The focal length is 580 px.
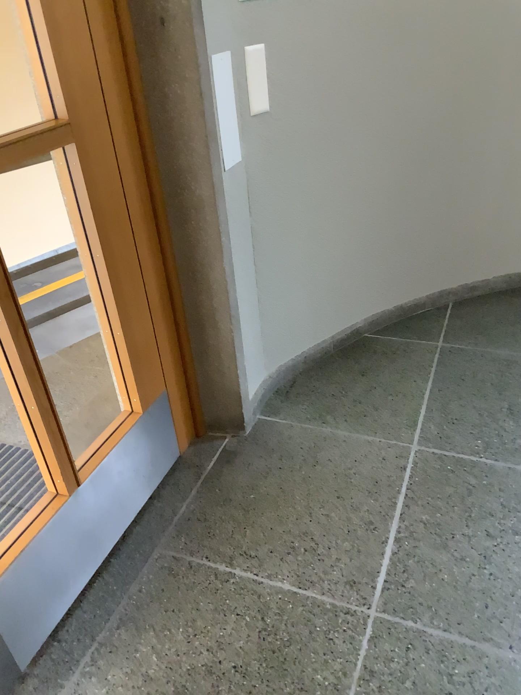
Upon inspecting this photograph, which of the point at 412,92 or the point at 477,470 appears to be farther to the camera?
the point at 412,92

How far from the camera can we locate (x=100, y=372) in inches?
107

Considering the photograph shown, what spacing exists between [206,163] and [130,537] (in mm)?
1199

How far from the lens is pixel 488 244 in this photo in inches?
115

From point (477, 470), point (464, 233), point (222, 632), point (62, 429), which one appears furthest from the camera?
point (464, 233)

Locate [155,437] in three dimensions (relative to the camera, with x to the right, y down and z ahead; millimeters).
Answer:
(-357, 332, 1966)

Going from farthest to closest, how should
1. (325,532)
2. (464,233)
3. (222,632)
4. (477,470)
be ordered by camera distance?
(464,233) → (477,470) → (325,532) → (222,632)

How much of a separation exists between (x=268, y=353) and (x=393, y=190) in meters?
0.91

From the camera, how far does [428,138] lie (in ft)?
8.24

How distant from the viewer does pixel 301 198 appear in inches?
88.4

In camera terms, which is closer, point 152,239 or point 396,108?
point 152,239

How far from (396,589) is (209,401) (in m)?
0.93

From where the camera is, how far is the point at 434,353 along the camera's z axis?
8.57 ft

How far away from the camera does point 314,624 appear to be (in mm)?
1531

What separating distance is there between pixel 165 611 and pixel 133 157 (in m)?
1.29

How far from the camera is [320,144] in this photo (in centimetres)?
221

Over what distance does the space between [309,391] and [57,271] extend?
126 cm

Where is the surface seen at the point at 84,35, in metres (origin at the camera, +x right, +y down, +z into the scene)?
(-0.43, -0.74, 1.40)

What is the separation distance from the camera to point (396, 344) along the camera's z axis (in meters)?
2.69

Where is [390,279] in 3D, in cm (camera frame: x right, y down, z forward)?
(63, -29, 278)

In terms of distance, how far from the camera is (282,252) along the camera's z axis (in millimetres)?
2277

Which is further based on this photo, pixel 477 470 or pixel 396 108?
pixel 396 108

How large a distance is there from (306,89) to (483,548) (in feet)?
5.37
